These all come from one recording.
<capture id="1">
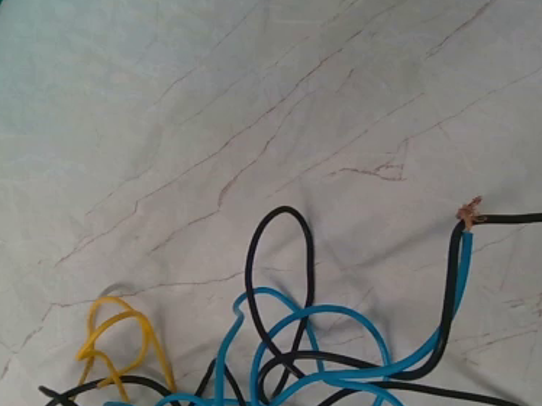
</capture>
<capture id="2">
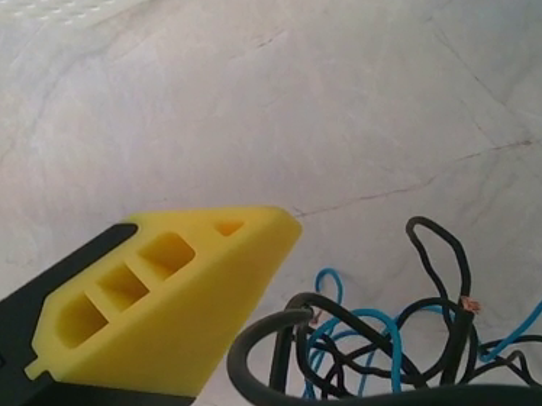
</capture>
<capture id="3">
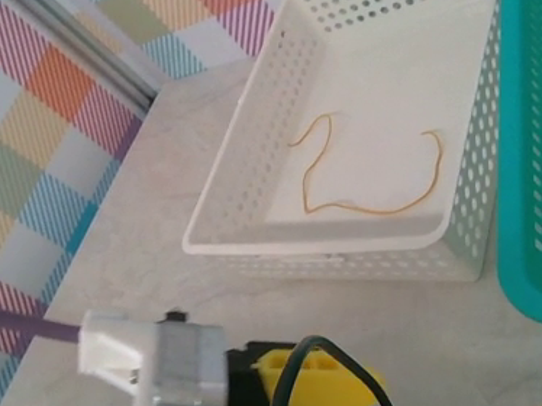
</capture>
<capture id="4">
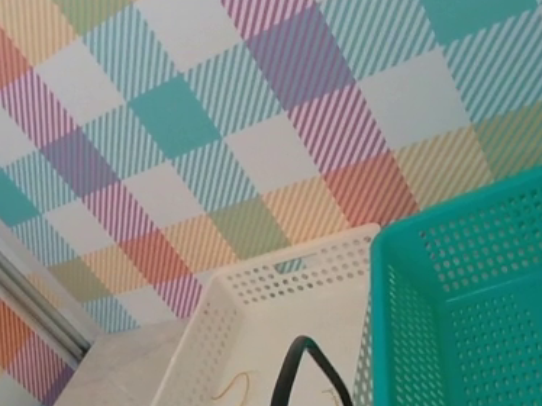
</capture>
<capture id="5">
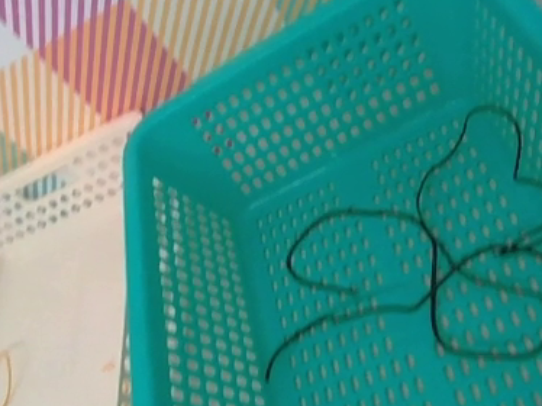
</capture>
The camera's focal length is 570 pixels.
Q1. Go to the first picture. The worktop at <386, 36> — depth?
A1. around 14.8cm

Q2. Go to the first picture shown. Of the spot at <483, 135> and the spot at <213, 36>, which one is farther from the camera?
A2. the spot at <213, 36>

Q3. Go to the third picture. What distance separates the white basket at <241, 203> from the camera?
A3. around 56.7cm

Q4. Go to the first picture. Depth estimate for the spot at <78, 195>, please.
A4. around 20.8cm

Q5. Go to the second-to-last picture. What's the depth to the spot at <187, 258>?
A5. around 82.0cm

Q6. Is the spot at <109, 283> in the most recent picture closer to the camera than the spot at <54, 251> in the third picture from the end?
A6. yes

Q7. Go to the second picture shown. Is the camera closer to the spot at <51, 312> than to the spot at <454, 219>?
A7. yes

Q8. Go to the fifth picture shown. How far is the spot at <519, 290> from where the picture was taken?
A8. around 32.0cm

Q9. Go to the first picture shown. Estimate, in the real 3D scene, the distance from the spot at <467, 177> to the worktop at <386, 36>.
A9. around 4.1cm

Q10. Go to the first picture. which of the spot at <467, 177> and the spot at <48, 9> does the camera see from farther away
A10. the spot at <48, 9>

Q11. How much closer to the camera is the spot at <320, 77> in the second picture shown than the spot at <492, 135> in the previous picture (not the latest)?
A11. 34.2cm

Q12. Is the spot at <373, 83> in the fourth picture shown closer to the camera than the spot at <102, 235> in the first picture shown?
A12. no

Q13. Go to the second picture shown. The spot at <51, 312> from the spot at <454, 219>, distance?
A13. around 14.1cm

